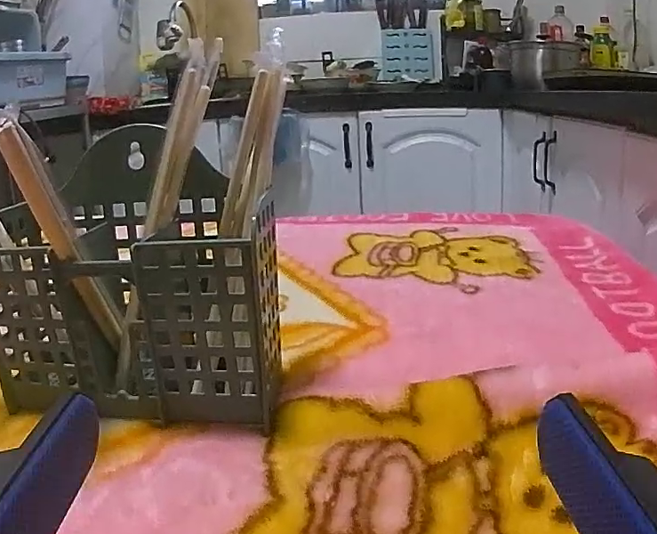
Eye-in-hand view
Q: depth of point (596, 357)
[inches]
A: approximately 13.1 in
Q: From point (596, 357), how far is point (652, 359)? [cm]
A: approximately 5.0 cm
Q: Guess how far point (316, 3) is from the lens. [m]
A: approximately 1.966 m
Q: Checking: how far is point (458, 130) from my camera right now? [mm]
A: approximately 1461 mm
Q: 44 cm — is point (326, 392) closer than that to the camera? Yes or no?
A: yes
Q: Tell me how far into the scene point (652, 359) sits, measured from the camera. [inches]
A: approximately 11.2 in
